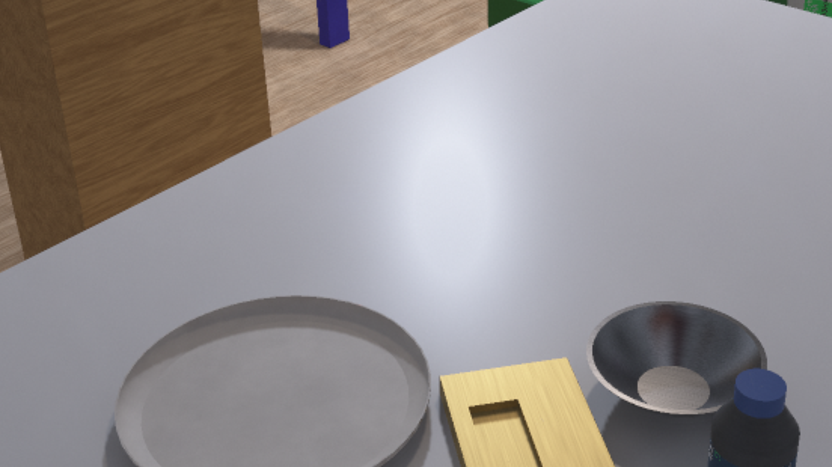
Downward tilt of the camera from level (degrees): 33°
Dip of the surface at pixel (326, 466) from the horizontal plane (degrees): 0°
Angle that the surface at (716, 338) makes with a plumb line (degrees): 47°
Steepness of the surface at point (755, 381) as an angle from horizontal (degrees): 0°
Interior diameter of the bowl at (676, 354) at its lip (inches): 5 in
